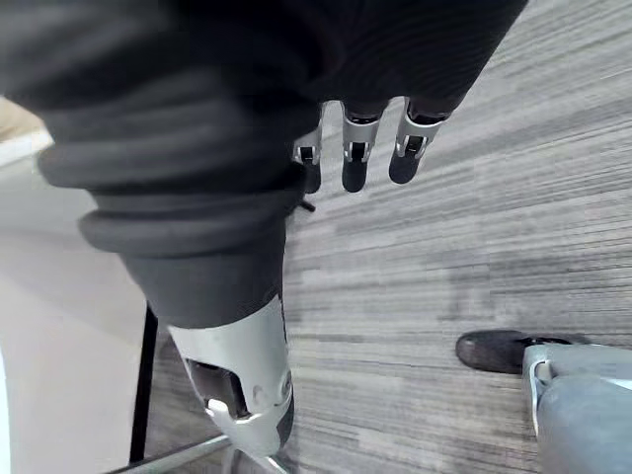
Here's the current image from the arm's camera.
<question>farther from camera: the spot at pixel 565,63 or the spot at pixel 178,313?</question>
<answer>The spot at pixel 565,63</answer>
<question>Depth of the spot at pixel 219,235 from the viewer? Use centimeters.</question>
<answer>Around 5.5 cm</answer>
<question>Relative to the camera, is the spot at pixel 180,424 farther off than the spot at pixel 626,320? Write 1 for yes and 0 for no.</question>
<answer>1</answer>
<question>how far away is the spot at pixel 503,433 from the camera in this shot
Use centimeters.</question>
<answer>Around 48.2 cm</answer>
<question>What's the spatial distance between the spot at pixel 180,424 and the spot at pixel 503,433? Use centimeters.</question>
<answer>Around 85.6 cm</answer>
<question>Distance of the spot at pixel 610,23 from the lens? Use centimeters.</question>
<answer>Around 51.3 cm</answer>
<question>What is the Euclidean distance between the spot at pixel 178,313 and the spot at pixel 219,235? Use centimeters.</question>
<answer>Around 2.2 cm</answer>
